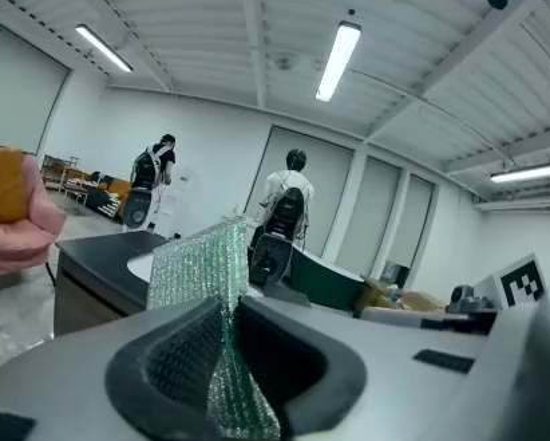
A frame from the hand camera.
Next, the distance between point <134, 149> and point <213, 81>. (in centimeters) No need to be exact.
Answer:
203 centimeters.
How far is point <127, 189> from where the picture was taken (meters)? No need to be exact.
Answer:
2.84 meters.
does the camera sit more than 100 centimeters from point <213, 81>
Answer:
Yep.
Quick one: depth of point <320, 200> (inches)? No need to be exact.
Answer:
142 inches.
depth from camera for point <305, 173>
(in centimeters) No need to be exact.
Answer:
356 centimeters.
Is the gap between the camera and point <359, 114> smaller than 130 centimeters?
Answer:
Nope.
